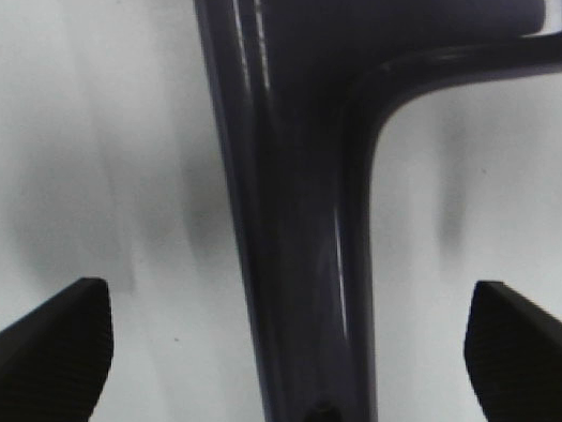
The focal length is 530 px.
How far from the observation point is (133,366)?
0.464ft

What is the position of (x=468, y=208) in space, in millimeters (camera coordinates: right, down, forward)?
(46, -1, 130)

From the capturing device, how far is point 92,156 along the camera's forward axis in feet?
0.38

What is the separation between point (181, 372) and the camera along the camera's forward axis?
143mm

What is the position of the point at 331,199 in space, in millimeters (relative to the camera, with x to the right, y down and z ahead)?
(12, -3, 126)

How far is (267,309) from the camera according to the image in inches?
5.45

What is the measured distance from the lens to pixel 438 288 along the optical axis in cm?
14.0

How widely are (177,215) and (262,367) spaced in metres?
0.05

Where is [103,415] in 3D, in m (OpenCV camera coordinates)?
(-0.049, 0.056, 0.151)

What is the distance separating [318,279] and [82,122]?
0.07 m

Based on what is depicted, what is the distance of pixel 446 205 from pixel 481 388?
1.64 inches

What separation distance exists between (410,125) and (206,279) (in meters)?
0.06

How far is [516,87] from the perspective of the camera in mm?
116

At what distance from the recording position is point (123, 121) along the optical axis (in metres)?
0.11

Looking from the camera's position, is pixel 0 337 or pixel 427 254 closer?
pixel 0 337

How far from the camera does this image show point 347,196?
4.96 inches

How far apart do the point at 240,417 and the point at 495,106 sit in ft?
0.35

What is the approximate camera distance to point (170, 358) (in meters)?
0.14

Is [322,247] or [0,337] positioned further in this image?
[322,247]

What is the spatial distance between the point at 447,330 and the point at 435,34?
0.260ft

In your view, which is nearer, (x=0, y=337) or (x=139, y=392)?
(x=0, y=337)
